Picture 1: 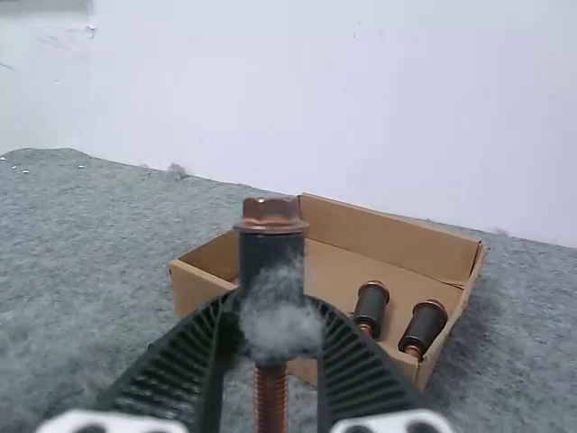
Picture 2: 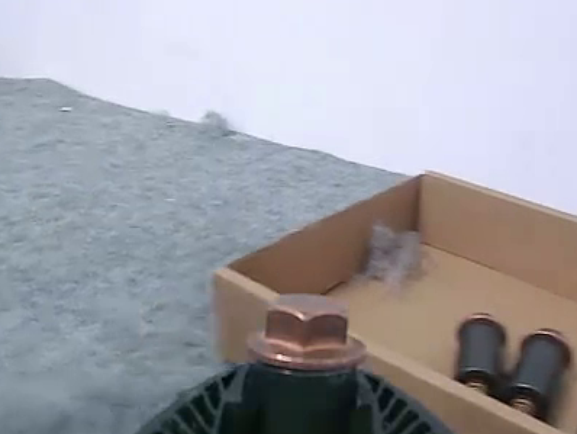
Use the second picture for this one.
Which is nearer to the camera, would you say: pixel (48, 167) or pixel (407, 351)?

Pixel (407, 351)

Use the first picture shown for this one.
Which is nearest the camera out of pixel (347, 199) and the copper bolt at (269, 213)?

The copper bolt at (269, 213)

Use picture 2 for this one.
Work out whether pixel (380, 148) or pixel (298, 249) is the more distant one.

Pixel (380, 148)

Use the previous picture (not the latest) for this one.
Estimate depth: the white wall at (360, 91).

416 mm

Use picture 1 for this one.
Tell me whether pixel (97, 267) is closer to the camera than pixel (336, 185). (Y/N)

Y

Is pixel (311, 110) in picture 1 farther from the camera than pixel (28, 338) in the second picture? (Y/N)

Y

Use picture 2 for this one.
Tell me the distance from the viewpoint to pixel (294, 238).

279 mm

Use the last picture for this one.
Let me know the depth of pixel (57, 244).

363 mm

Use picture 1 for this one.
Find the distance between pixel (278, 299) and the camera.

111 mm

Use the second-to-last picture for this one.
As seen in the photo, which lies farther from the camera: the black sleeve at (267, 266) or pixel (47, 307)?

Pixel (47, 307)

